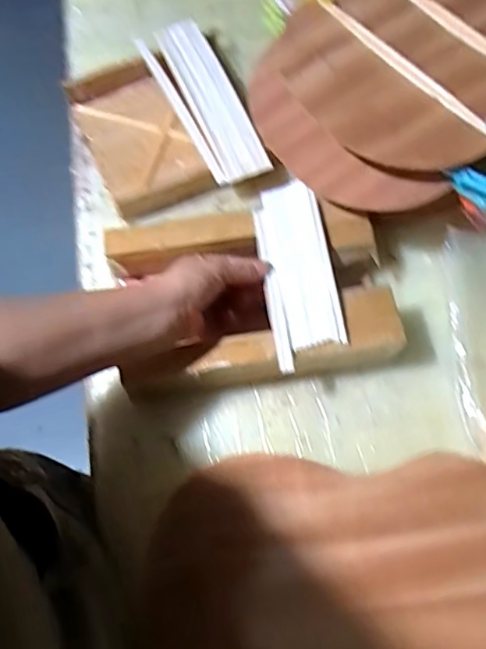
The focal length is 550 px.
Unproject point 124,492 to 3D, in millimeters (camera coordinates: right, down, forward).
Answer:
(-118, 167, 538)

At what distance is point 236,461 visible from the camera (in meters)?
0.47

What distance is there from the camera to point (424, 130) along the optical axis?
53.0cm

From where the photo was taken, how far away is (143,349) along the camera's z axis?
47.4 centimetres

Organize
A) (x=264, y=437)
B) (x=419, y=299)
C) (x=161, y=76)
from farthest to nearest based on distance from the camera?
1. (x=161, y=76)
2. (x=419, y=299)
3. (x=264, y=437)

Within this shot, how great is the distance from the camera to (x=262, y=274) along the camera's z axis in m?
0.54

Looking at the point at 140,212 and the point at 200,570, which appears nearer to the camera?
the point at 200,570

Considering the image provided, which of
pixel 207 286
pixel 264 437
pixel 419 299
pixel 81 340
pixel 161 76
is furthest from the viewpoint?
pixel 161 76

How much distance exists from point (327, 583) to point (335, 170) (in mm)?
388

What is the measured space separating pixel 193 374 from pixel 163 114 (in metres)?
0.36

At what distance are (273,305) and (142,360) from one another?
0.14m

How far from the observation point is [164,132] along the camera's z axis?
2.263 ft

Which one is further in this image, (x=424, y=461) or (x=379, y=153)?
(x=379, y=153)

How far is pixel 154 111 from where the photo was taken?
708 millimetres

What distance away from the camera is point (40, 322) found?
422 mm

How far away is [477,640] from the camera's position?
416 millimetres

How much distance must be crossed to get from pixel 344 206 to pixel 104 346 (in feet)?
0.94

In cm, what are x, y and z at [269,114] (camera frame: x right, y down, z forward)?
(2.8, -22.2, 60.3)

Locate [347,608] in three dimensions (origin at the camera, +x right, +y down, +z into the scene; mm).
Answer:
(83, 225, 427)

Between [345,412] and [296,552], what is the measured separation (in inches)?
6.31

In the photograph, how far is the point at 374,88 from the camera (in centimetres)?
55.3

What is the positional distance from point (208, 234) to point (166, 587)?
13.17 inches

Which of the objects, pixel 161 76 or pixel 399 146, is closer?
pixel 399 146
